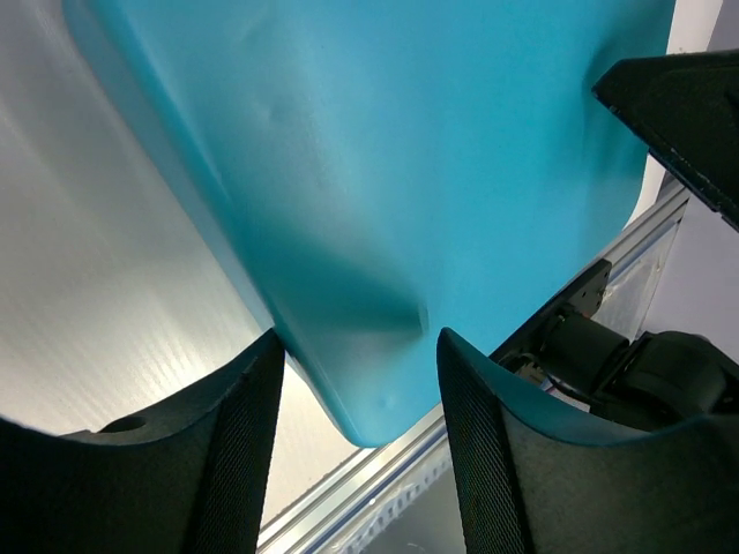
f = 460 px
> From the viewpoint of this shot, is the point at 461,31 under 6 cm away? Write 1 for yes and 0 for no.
0
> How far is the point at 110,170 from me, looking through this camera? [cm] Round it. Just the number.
13
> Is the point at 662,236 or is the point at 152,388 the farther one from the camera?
point at 662,236
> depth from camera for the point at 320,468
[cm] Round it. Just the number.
28
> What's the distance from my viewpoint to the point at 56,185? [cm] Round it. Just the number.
13
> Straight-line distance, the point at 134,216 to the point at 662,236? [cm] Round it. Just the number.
61
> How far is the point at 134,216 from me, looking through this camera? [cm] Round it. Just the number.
14
